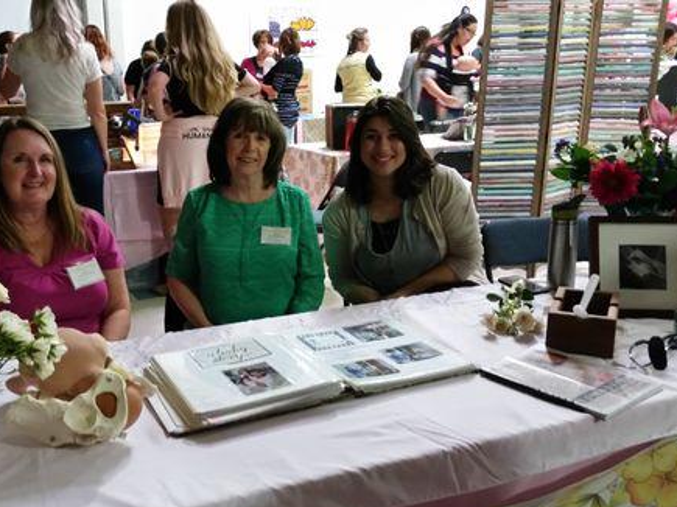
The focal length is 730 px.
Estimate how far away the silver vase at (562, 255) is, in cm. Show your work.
Endpoints: (556, 218), (555, 291)
True size ≈ 17.8 cm
Apparent size = √((556 - 555)² + (291 - 218)²) = 73 px
Depth = focal length × true size / apparent size = 730 × 17.8 / 73 = 178.0 cm
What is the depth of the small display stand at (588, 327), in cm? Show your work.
Endpoints: (545, 323), (617, 323)
True size ≈ 14.3 cm
Apparent size = 617 - 545 = 72 px
Depth = focal length × true size / apparent size = 730 × 14.3 / 72 = 145.0 cm
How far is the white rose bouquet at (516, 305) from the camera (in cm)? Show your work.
Endpoints: (483, 322), (542, 322)
True size ≈ 13.2 cm
Apparent size = 542 - 483 = 59 px
Depth = focal length × true size / apparent size = 730 × 13.2 / 59 = 163.3 cm
